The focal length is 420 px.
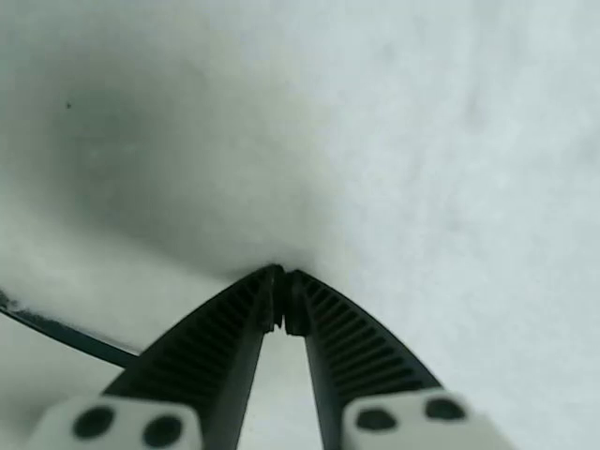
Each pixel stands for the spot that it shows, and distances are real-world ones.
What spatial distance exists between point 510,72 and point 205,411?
0.113m

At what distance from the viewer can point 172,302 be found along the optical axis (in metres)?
0.154

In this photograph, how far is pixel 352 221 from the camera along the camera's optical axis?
5.53 inches

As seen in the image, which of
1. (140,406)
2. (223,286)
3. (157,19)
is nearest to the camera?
(140,406)

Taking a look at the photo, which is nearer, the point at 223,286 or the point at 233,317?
the point at 233,317

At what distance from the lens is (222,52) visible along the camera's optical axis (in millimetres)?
113

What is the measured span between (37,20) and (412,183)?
0.375 ft

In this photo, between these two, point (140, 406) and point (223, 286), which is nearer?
point (140, 406)

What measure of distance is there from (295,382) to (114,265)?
0.083 meters

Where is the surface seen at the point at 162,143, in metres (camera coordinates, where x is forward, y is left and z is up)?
(0.128, 0.040, 0.023)

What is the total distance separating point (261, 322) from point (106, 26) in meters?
0.088

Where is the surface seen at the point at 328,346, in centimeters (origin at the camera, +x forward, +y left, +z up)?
(10.0, -0.8, -3.0)

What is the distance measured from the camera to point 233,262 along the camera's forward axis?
0.148 meters

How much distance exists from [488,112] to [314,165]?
52 mm

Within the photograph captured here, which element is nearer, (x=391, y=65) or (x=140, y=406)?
(x=140, y=406)

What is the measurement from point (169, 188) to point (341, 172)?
0.180ft

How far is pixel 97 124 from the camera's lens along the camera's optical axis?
0.414 feet

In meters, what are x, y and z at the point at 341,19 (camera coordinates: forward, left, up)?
(0.108, -0.012, 0.051)

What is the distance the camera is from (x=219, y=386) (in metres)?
0.085

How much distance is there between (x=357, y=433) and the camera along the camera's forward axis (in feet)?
0.230

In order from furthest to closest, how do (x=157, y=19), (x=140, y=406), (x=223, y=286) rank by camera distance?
(x=223, y=286), (x=157, y=19), (x=140, y=406)

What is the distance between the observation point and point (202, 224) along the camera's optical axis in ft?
0.464

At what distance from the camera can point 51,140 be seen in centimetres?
12.9
